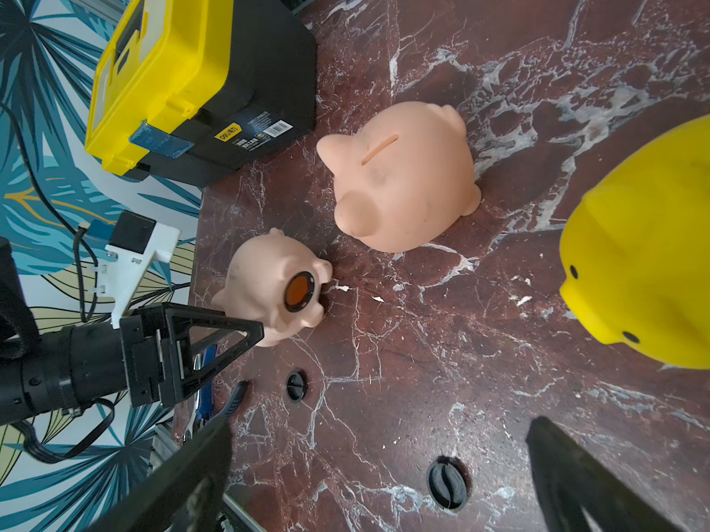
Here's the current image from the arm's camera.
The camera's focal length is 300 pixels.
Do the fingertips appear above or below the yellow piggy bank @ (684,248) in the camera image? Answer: Below.
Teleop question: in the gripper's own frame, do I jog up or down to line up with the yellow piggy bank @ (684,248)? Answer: Up.
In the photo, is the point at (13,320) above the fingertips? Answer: Yes.
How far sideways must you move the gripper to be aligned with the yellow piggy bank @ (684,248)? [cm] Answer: 11.8 cm right.
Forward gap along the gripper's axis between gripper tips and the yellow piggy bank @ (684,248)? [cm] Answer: 4.4 cm.
